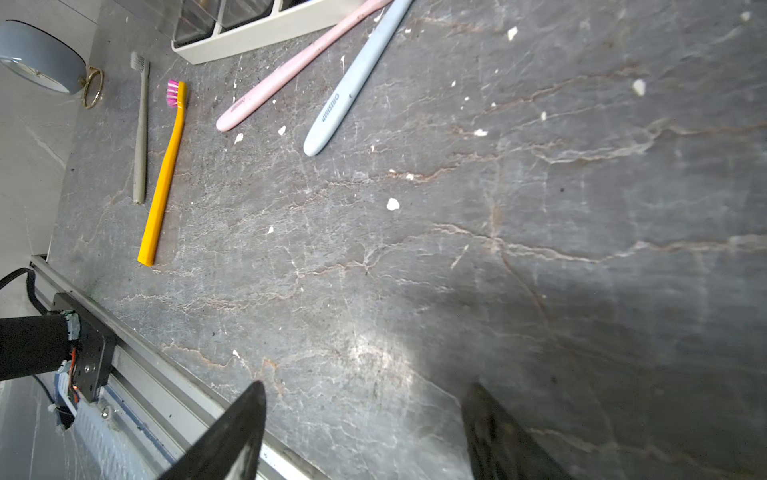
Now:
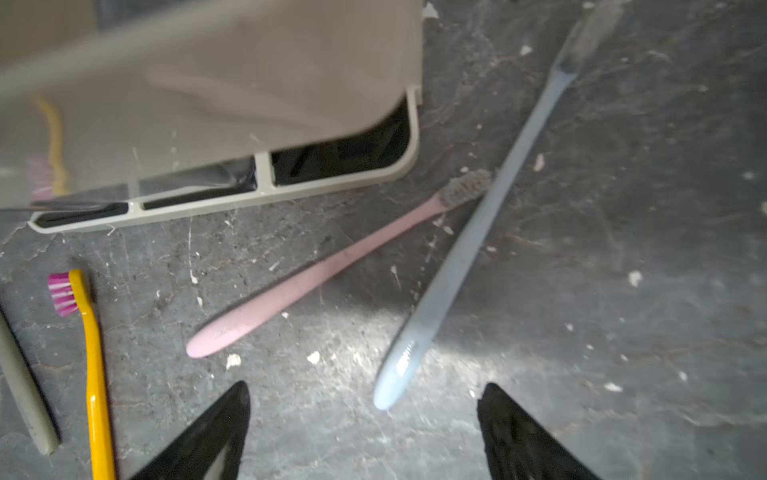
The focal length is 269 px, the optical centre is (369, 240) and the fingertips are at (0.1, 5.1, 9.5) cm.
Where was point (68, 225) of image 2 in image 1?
[186, 45]
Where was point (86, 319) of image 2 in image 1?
[178, 114]
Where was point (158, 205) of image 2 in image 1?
[227, 29]
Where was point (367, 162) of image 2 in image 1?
out of view
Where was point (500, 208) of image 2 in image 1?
out of view
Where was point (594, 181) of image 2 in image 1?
out of view
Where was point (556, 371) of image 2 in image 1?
[437, 122]
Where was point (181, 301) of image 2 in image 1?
[225, 100]
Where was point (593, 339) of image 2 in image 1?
[470, 91]
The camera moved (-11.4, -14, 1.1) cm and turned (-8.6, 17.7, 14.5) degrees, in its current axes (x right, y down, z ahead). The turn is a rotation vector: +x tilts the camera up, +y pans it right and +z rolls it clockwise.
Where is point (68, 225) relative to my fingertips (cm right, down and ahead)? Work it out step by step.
In image 1: (186, 45)
Lens distortion: small, but non-square pixels can throw off triangulation
Estimated depth ≈ 15.1 cm
Right of the camera = (x - centre x) × depth / focal length = (68 - 369) × 15.1 / 269 = -16.9 cm
Down from the camera = (y - centre y) × depth / focal length = (225 - 240) × 15.1 / 269 = -0.8 cm
From the fingertips = (right, down, depth) - fingertips = (-16.9, -0.8, 15.1) - (0.1, 5.1, 9.5) = (-17.0, -5.9, 5.6) cm
Is that point where the fingertips would close? no
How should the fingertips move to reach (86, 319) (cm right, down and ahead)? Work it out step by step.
In image 1: (178, 114)
Lens distortion: small, but non-square pixels can throw off triangulation
Estimated depth ≈ 17.1 cm
Right of the camera ≈ -18.0 cm
Down from the camera ≈ 4.7 cm
From the fingertips = (right, down, depth) - fingertips = (-18.0, 4.7, 17.1) - (0.1, 5.1, 9.5) = (-18.1, -0.4, 7.6) cm
Is that point where the fingertips would close? no
